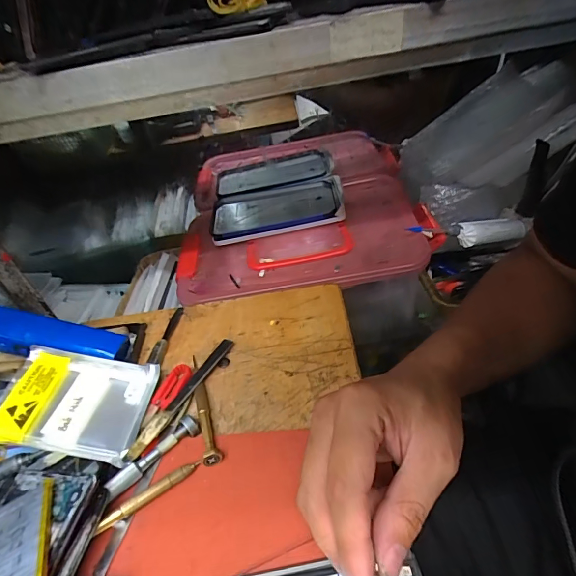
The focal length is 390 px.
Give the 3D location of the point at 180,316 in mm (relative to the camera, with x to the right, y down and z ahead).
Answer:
(-110, 30, 404)

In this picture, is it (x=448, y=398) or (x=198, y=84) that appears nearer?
(x=448, y=398)

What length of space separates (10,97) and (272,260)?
298mm

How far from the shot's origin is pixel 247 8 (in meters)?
0.255

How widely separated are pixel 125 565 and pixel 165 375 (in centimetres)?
14.5

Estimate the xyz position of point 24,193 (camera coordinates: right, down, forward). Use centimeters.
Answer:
(-46.8, -16.8, 69.8)

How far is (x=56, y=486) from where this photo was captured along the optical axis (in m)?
0.251

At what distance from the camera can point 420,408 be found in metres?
0.221

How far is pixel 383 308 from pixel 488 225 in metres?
0.165

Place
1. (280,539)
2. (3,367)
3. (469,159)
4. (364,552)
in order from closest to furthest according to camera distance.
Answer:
(364,552) < (280,539) < (3,367) < (469,159)

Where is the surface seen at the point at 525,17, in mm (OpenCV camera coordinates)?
(153, -174, 253)

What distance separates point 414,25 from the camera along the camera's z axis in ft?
0.844

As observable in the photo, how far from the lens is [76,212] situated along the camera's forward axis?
761 millimetres

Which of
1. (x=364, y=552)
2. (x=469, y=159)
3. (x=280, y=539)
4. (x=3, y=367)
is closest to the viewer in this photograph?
(x=364, y=552)

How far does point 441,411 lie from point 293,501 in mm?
113

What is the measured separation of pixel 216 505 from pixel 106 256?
1.784 feet

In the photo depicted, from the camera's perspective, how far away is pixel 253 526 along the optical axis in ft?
0.818

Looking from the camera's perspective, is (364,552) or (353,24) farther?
(353,24)

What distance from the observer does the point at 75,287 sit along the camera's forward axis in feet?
2.007

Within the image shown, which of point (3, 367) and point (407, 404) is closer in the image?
point (407, 404)

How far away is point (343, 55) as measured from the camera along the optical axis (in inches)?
10.62

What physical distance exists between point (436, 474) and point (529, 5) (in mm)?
289

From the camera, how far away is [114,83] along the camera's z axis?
0.268 meters
